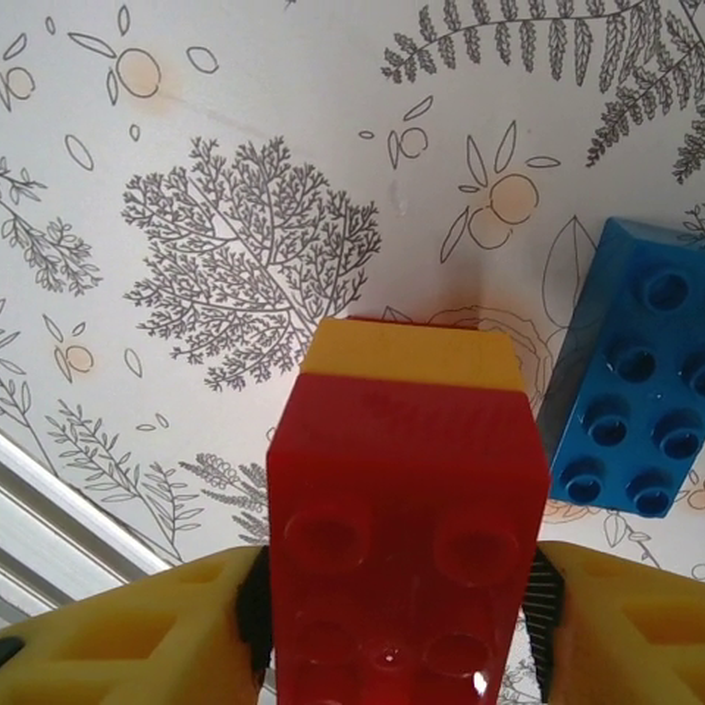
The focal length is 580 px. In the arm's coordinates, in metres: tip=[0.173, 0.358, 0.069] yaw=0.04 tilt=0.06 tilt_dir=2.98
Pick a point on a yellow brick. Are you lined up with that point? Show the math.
Yellow brick: at (411, 357)
Where the gripper would land: (400, 570)
Gap right in the image ≈ 0.001 m
Gap up in the image ≈ 0.033 m
Image right, in the arm's axes = (cos(yaw), sin(yaw)) = (cos(0.04), sin(0.04)) = (0.999, 0.040)
Image up, in the arm's axes = (-sin(yaw), cos(yaw)) = (-0.040, 0.999)
Move = gap right · image right + gap up · image up = 0.001 · (0.999, 0.040) + 0.033 · (-0.040, 0.999) = (0.000, 0.033) m
Target = tip + move = (0.173, 0.358) + (0.000, 0.033) = (0.173, 0.391) m
Distance to move = √(0.000² + 0.033²) = 0.033 m
Lined up (within 0.02 m)? 0.033 ≥ 0.02, so no
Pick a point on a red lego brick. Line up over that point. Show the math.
Red lego brick: at (397, 514)
Where the gripper would land: (400, 570)
Gap right in the image ≈ 0.000 m
Gap up in the image ≈ 0.025 m
Image right, in the arm's axes = (cos(yaw), sin(yaw)) = (cos(0.04), sin(0.04)) = (0.999, 0.040)
Image up, in the arm's axes = (-sin(yaw), cos(yaw)) = (-0.040, 0.999)
Move = gap right · image right + gap up · image up = 0.000 · (0.999, 0.040) + 0.025 · (-0.040, 0.999) = (-0.001, 0.025) m
Target = tip + move = (0.173, 0.358) + (-0.001, 0.025) = (0.172, 0.383) m
Distance to move = √((-0.001)² + 0.025²) = 0.025 m
Lined up to begin with (within 0.02 m)? 0.025 ≥ 0.02, so no
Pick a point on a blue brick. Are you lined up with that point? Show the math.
Blue brick: at (661, 367)
Where the gripper would land: (400, 570)
Gap right in the image ≈ 0.052 m
Gap up in the image ≈ 0.019 m
Image right, in the arm's axes = (cos(yaw), sin(yaw)) = (cos(0.04), sin(0.04)) = (0.999, 0.040)
Image up, in the arm's axes = (-sin(yaw), cos(yaw)) = (-0.040, 0.999)
Move = gap right · image right + gap up · image up = 0.052 · (0.999, 0.040) + 0.019 · (-0.040, 0.999) = (0.051, 0.021) m
Target = tip + move = (0.173, 0.358) + (0.051, 0.021) = (0.224, 0.379) m
Distance to move = √(0.051² + 0.021²) = 0.055 m
Lined up (within 0.02 m)? 0.055 ≥ 0.02, so no
